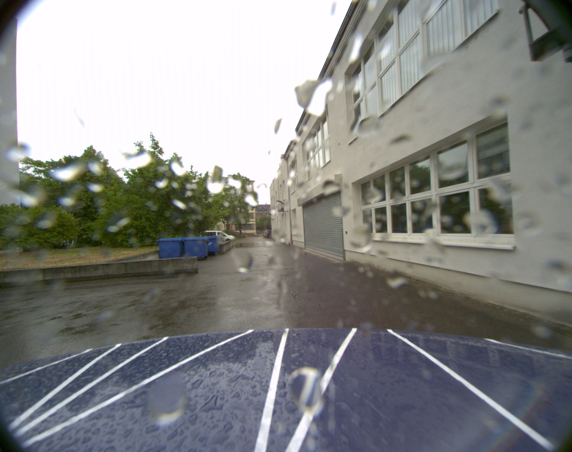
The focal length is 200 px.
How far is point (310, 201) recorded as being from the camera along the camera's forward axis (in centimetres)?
1191

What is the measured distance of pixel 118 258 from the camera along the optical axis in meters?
9.87

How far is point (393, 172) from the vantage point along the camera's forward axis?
19.3 feet

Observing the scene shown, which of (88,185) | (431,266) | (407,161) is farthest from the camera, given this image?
(88,185)

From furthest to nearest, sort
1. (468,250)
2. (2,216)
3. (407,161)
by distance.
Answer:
(2,216)
(407,161)
(468,250)

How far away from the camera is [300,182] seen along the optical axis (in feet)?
49.8

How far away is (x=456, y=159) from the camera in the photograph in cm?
454

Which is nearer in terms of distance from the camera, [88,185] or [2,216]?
[2,216]

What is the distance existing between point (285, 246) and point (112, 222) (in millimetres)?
13282

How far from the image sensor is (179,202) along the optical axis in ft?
50.4

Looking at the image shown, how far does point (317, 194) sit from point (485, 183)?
7054 mm

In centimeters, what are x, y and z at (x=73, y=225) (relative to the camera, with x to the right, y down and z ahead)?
(-1629, -25, 1531)

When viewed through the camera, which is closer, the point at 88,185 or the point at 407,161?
the point at 407,161

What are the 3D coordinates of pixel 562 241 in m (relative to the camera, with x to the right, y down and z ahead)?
(3.46, 0.16, 2.53)

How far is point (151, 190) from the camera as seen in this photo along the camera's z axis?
14186 millimetres

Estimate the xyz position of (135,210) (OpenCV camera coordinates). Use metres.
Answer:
(-10.57, -1.21, 13.98)

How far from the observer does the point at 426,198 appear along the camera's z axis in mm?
4783

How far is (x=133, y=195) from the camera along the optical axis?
16.5 meters

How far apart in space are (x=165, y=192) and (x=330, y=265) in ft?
40.6

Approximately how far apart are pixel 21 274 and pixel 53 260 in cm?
433

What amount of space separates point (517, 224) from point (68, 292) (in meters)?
10.3

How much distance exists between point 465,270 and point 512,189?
1.55 metres

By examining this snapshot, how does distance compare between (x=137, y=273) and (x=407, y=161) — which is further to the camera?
(x=137, y=273)
